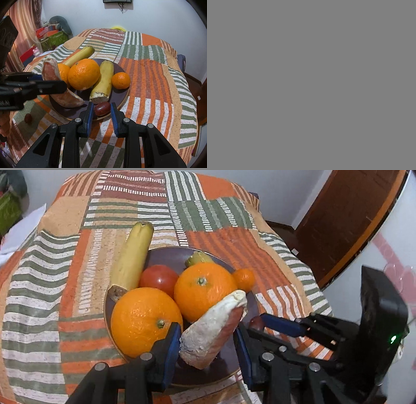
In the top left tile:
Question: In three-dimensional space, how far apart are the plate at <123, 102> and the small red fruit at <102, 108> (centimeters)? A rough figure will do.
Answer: 4 cm

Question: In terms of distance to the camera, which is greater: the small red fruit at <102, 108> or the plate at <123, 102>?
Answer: the plate

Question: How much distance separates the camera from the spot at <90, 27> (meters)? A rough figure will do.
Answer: 1.08 m

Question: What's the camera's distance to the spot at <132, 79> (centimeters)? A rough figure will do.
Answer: 19 cm

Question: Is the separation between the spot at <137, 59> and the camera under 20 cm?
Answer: no

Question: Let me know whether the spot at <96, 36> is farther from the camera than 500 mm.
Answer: no

